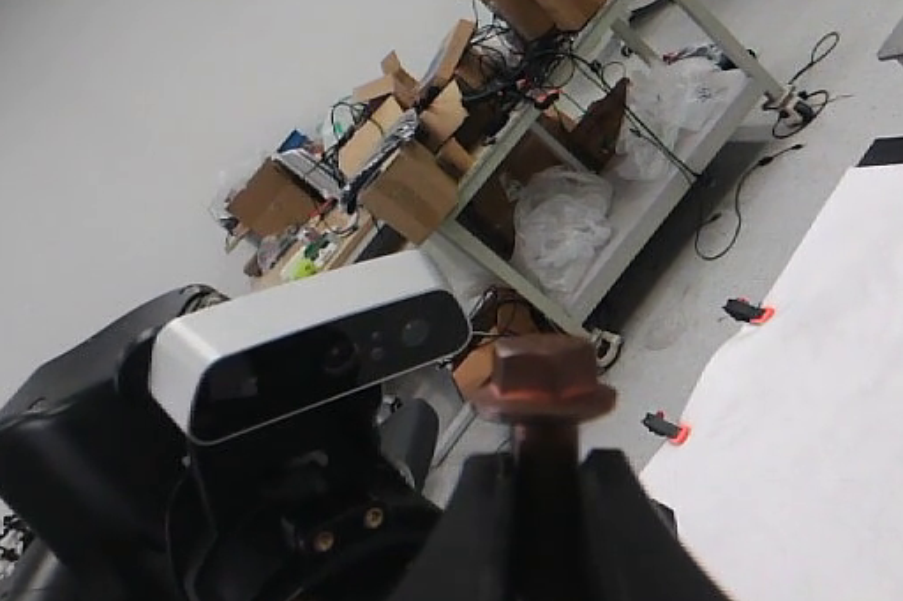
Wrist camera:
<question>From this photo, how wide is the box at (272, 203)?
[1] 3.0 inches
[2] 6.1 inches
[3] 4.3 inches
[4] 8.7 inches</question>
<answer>4</answer>
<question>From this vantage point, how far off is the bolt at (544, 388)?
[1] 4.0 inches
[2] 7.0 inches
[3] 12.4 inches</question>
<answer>1</answer>
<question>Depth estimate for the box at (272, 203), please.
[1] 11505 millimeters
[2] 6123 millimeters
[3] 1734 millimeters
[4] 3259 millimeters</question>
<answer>4</answer>
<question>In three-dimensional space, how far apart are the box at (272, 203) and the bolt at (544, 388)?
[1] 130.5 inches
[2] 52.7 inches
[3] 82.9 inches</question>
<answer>1</answer>
